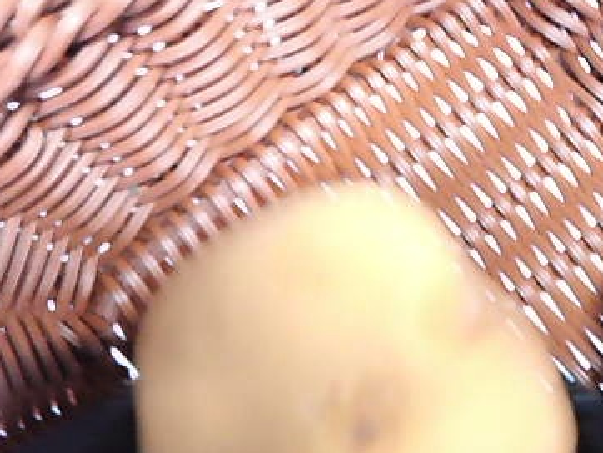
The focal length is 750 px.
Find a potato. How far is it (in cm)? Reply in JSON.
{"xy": [357, 425], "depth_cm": 9.4}
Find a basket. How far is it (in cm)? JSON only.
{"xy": [533, 37], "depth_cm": 21.8}
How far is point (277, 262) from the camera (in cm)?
10.2
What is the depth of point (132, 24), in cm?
17.1
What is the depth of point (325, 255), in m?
0.102
